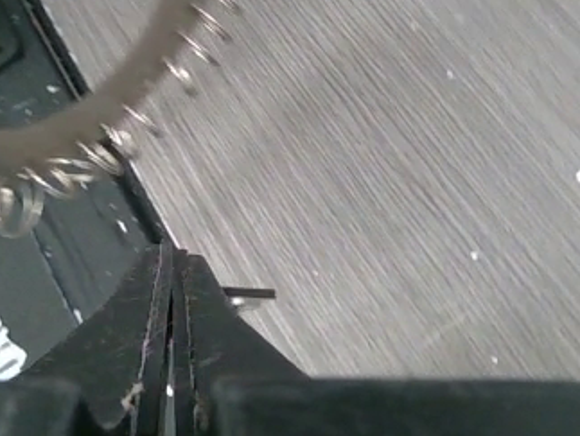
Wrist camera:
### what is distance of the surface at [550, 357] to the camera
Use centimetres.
The depth of the surface at [550, 357] is 34.2 cm.

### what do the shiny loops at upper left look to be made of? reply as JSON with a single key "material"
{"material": "metal"}

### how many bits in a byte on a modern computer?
8 bits

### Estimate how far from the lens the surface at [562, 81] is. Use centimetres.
The surface at [562, 81] sits 36.4 cm from the camera.

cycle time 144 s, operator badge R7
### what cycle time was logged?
144 s

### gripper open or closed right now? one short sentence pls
The gripper looks closed, with its jaws together.

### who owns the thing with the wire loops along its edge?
Can't tell from the photo.

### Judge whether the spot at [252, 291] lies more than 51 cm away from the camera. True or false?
false

